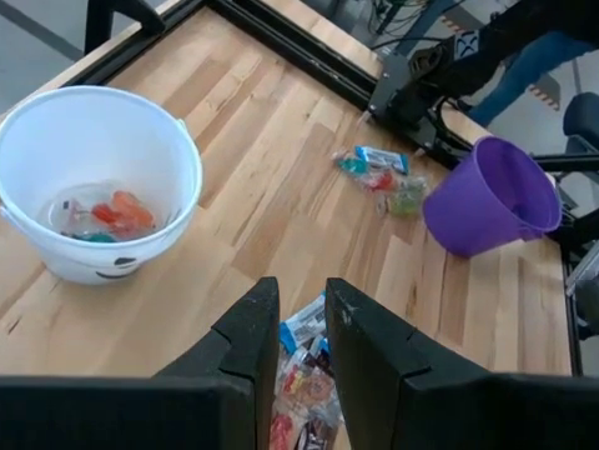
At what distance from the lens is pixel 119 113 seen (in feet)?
1.103

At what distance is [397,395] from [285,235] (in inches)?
16.46

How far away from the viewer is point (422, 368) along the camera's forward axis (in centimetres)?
6.3

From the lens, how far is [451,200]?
561mm

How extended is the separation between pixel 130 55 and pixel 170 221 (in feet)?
0.860

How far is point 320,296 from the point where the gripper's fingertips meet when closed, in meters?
0.340

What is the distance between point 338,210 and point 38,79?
1457 mm

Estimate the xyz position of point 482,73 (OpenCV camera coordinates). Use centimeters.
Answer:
(24.5, -20.5, 56.4)

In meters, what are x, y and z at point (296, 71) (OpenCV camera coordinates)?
(-0.006, -0.244, 0.648)

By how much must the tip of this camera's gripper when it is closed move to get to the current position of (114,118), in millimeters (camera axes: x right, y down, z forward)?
(-162, -112, 228)

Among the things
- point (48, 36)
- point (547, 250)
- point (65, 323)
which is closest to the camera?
point (65, 323)

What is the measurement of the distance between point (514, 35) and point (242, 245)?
0.417m

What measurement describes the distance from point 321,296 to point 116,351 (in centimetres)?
21.1

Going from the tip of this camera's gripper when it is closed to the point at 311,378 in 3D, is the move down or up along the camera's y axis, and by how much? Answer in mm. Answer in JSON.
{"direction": "down", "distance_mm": 129}

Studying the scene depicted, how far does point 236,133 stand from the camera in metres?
0.526

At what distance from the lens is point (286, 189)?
516 mm

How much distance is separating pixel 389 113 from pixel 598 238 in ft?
1.304

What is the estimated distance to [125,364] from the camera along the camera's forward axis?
33.3 centimetres

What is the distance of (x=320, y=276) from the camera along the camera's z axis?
0.472 metres

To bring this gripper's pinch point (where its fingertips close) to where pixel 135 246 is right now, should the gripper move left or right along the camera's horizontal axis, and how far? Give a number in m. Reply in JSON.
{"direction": "left", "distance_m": 0.118}

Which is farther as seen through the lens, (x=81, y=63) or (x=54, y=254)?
(x=81, y=63)

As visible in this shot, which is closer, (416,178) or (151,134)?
(151,134)

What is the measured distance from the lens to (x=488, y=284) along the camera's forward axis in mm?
601

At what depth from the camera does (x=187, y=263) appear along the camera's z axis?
15.97 inches

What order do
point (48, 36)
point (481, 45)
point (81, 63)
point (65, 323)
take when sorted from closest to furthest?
point (65, 323), point (81, 63), point (481, 45), point (48, 36)

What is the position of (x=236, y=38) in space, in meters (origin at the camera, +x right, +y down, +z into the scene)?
(-0.099, -0.290, 0.623)

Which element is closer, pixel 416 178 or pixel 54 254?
pixel 54 254
